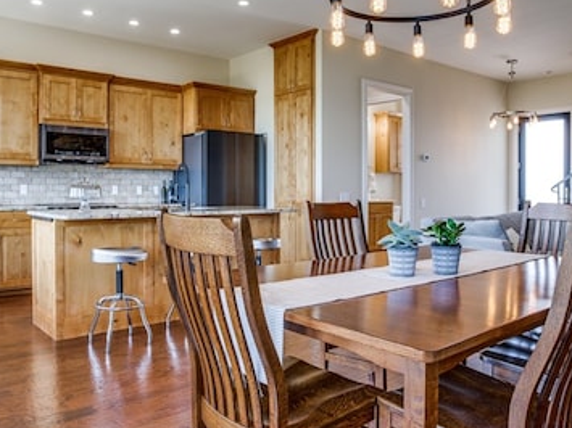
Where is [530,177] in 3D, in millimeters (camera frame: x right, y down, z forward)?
(4227, -638, 8590)

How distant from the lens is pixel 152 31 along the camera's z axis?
591 centimetres

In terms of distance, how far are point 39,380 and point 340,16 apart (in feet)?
8.73

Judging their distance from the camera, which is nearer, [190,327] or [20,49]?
[190,327]

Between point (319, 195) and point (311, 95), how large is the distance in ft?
3.80

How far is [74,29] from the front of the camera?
5.90 m

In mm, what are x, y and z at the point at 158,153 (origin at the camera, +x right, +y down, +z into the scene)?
(-1643, -787, 6382)

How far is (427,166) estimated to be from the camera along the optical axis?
6.97 metres

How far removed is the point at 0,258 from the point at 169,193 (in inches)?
86.2

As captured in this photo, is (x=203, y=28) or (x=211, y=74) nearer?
(x=203, y=28)

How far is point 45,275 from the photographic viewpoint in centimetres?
393

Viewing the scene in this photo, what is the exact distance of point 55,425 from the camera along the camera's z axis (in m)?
2.40

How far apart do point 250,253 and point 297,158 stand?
475 centimetres

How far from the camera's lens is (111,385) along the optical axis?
289 cm

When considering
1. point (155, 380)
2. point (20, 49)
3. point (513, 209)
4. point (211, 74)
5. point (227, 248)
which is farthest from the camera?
point (513, 209)

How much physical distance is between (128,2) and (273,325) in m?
4.42

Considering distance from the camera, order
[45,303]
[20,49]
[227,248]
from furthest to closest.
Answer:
[20,49] > [45,303] > [227,248]

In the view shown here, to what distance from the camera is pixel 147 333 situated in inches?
153

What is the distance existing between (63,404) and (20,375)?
597mm

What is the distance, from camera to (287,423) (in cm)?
141

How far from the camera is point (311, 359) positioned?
2.26m

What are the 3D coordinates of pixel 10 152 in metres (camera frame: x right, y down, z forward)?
(-2.99, -0.68, 5.36)

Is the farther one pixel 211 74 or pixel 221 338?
pixel 211 74
